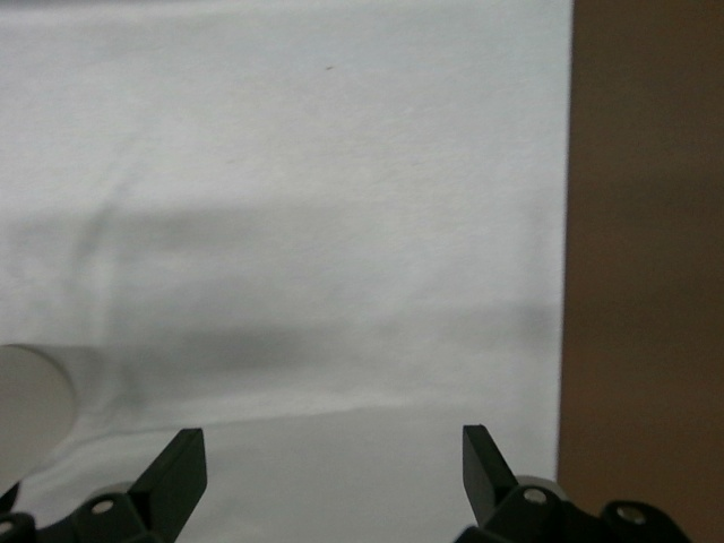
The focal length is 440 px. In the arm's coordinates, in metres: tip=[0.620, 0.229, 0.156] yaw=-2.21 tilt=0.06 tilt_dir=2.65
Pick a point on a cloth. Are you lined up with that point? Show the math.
Cloth: at (283, 212)
Where the gripper would land: (345, 316)
Offset right in the picture ~ -0.042 m
Offset up in the picture ~ 0.076 m
Picture right, in the arm's axes = (cos(yaw), sin(yaw)) = (cos(-2.21), sin(-2.21)) = (-0.597, -0.803)
Picture up, in the arm's axes = (-sin(yaw), cos(yaw)) = (0.803, -0.597)
Move = offset right * picture right + offset up * picture up = -0.042 * (-0.597, -0.803) + 0.076 * (0.803, -0.597) = (0.086, -0.012) m
New position = tip + move = (0.620, 0.229) + (0.086, -0.012) = (0.706, 0.217) m
Distance to move = sqrt(0.086**2 + (-0.012)**2) = 0.087 m
Lined up (within 0.02 m)? 0.087 >= 0.02, so no
